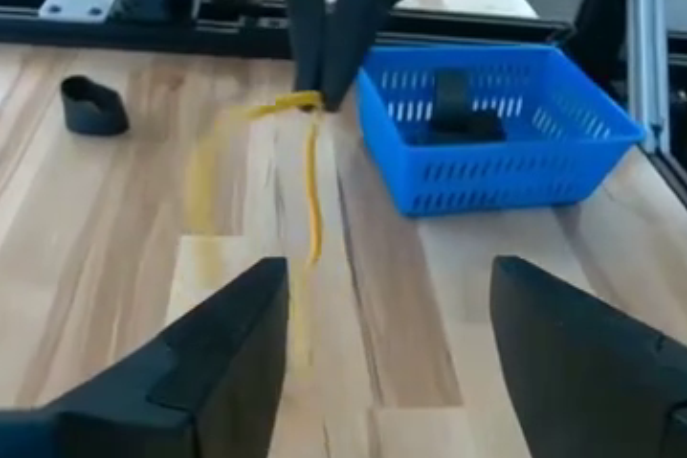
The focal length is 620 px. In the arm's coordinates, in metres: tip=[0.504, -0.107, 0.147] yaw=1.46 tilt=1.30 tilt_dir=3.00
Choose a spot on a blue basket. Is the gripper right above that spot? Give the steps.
Blue basket: pixel (555, 156)
Spot straight below the gripper: below the picture
Offset right in the picture: about 0.122 m
Offset up in the picture: about 0.214 m
Picture right, in the arm's axes = (cos(yaw), sin(yaw)) = (cos(1.46), sin(1.46)) = (0.111, 0.994)
Picture up, in the arm's axes = (-sin(yaw), cos(yaw)) = (-0.994, 0.111)
Move = offset right * picture right + offset up * picture up = 0.122 * (0.111, 0.994) + 0.214 * (-0.994, 0.111) = (-0.199, 0.145) m
Goal = tip + move = (0.504, -0.107) + (-0.199, 0.145) = (0.305, 0.038) m
Distance to move = sqrt((-0.199)^2 + 0.145^2) = 0.246 m
Lined up (within 0.02 m)? 0.246 >= 0.02, so no
